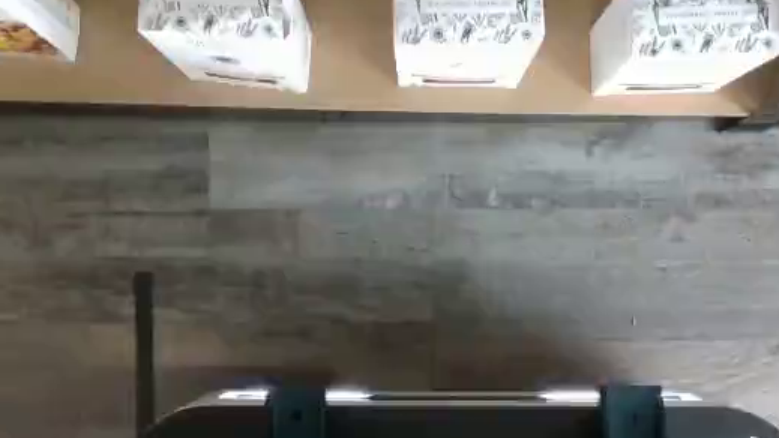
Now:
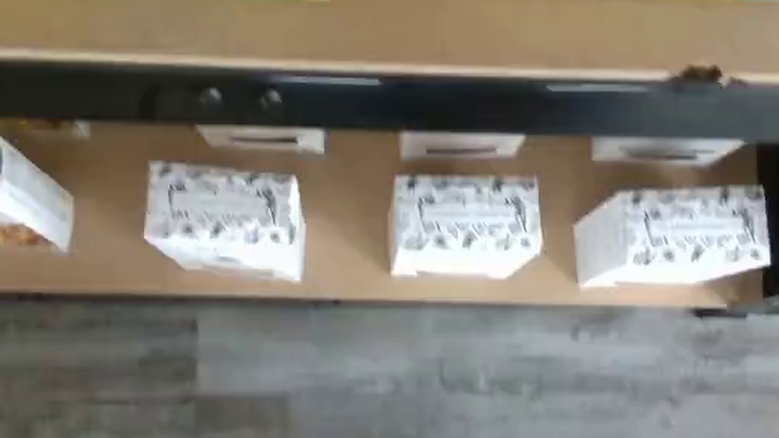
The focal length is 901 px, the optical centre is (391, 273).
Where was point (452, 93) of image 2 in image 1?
out of view
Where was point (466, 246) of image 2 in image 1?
[464, 39]
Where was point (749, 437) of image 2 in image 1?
[764, 251]
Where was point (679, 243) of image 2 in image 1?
[688, 32]
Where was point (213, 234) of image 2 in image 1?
[206, 27]
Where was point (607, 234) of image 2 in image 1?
[616, 30]
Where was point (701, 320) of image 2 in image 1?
[721, 134]
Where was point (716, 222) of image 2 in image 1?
[729, 9]
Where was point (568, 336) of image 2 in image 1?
[582, 151]
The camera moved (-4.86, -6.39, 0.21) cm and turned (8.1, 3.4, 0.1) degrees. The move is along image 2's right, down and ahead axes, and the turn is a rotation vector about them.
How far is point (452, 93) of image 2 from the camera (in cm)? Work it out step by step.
Same point in image 1: out of view, so can't triangulate
Estimated depth ≈ 31.8 cm
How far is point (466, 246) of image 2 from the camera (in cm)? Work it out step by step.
Same point in image 1: (464, 39)
Lens distortion: small
Without the rotation = (464, 39) rotated by (-8.1, -3.4, -0.1) degrees = (409, 171)
Shift in y = 171 - 246 = -75 px
Pixels from centre = 171 - 273 = -102 px
Depth = (focal length × move down - pixels from centre × move ahead) / shift = (901 × (-6.39) - (-102) × 0.21) / (-75) = (-5757.39 - (-21.42)) / (-75) = -5735.97 / (-75) = 76.5 cm
